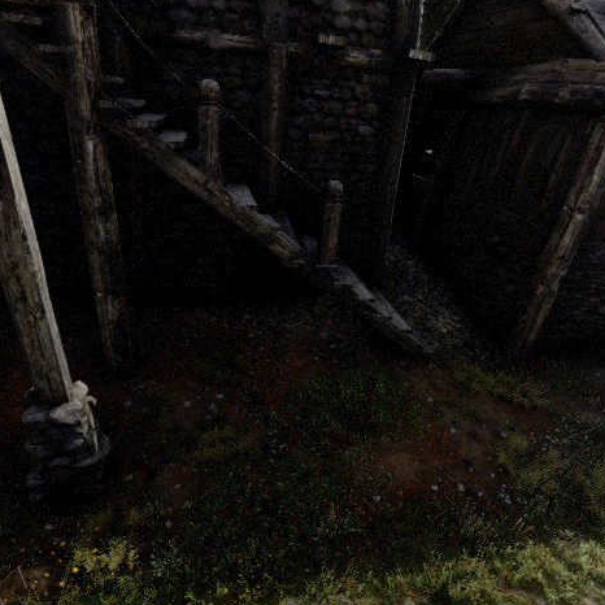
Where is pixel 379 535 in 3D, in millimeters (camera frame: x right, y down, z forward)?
(919, 2773, 4656)

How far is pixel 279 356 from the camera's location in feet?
26.0

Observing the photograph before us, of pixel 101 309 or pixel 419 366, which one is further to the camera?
pixel 419 366

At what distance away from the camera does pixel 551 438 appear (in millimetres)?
6708

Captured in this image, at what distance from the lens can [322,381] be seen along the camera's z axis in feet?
23.3

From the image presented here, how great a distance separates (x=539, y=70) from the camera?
348 inches

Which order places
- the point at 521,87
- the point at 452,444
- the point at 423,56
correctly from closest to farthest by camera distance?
the point at 452,444
the point at 423,56
the point at 521,87

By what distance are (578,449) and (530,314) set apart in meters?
2.77

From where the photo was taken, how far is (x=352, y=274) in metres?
8.52

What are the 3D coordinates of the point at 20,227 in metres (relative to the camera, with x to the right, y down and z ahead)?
(-2.42, -0.62, 3.76)

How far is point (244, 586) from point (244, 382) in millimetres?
3540

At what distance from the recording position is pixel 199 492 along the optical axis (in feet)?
16.8

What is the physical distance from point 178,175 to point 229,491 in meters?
4.33

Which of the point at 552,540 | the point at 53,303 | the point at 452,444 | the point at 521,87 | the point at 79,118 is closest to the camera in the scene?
the point at 552,540

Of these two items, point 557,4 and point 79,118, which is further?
point 557,4

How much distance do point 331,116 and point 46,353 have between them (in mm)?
6453

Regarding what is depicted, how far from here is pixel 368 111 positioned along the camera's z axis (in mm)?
8330

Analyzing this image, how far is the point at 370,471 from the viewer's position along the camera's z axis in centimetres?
569

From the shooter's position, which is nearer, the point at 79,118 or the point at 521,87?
the point at 79,118

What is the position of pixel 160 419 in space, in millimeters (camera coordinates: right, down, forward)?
(-2135, 1800, 6227)

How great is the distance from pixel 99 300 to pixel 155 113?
3.15 metres

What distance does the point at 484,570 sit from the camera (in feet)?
14.3

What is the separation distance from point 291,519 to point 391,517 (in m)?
1.25
